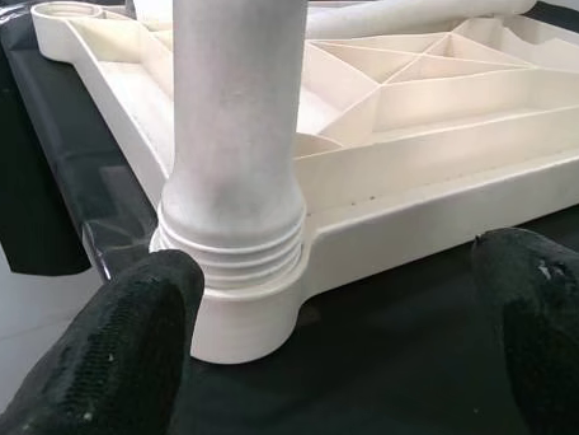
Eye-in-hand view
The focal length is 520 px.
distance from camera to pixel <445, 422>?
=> 181 millimetres
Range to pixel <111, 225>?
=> 246 millimetres
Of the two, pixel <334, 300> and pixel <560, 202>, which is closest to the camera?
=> pixel <334, 300>
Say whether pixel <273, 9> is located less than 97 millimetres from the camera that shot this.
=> no
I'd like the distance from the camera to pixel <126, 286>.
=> 81 millimetres
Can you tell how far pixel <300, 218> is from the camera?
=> 175 millimetres
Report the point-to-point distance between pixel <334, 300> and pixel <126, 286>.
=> 148 millimetres
